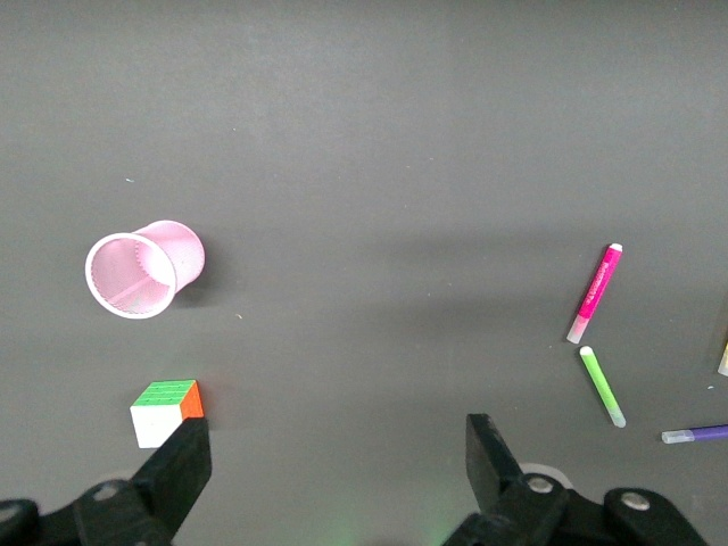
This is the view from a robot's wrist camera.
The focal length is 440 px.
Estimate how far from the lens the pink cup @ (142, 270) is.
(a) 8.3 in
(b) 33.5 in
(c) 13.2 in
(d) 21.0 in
d
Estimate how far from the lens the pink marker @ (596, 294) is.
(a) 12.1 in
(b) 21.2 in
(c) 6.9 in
b
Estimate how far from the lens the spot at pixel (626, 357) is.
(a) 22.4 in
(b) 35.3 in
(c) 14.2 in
a
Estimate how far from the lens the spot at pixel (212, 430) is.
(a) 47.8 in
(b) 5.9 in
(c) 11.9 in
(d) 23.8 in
d
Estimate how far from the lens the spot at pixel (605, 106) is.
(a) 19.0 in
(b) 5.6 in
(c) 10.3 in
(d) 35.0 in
a
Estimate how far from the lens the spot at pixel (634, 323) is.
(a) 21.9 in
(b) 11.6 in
a
